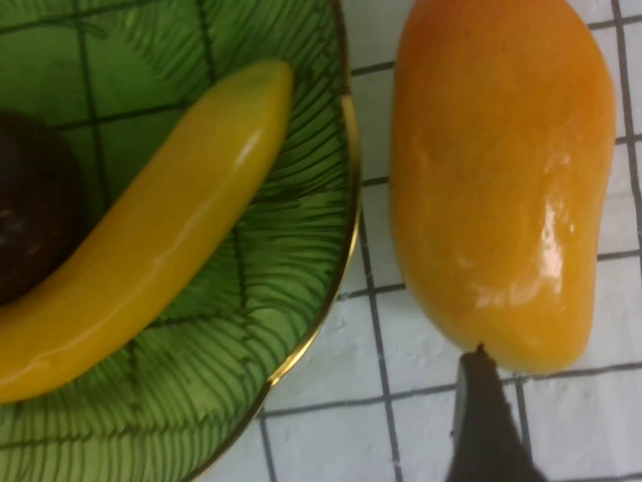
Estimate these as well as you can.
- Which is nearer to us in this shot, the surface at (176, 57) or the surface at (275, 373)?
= surface at (275, 373)
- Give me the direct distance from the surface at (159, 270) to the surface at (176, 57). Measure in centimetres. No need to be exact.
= 9
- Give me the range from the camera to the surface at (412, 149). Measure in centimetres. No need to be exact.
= 19
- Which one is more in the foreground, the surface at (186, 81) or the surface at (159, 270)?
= surface at (159, 270)
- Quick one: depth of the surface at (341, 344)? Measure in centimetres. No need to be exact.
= 24
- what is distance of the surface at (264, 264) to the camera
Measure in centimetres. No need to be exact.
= 24
